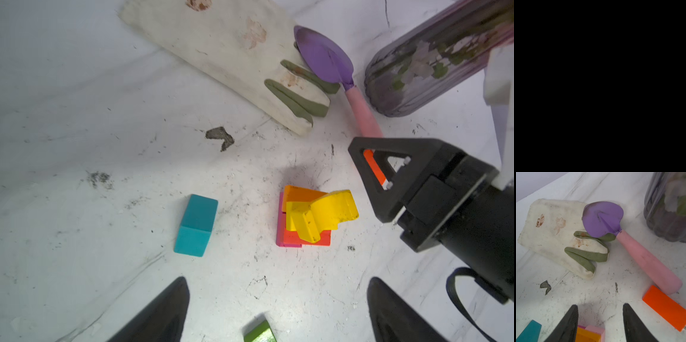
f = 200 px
How far in the gripper's pointing direction does the teal house-shaped wooden block at x=196, y=225 lie beyond the fingertips (centimetres)?

Approximately 9.3 cm

How big is the sideways gap from the hand to the teal house-shaped wooden block at x=196, y=225, and which way (centimetres)?

7.9 cm left

How much more must the gripper move forward for its fingers to be level with the notched yellow block at x=321, y=212 (centimetres)?

Approximately 9.9 cm

